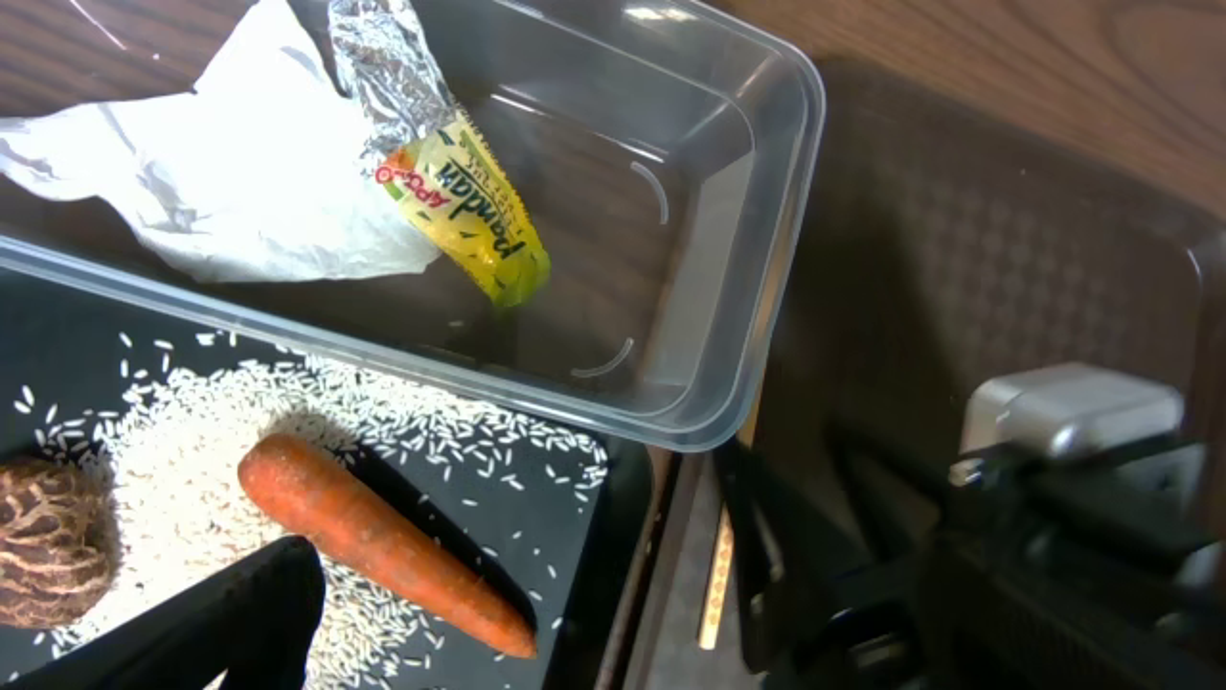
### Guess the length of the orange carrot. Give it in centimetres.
13.2 centimeters end to end.

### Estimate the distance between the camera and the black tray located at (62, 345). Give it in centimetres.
Depth: 22.9 centimeters.

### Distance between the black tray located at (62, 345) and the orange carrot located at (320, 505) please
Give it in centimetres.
Best guess: 11.6 centimeters.

